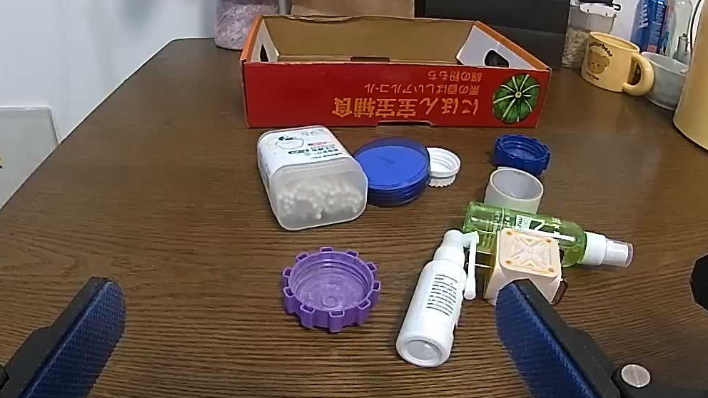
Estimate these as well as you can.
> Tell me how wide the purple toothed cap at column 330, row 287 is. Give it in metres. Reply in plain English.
Looks like 0.05 meters.
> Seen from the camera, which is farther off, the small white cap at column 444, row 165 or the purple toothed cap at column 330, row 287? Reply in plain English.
That's the small white cap.
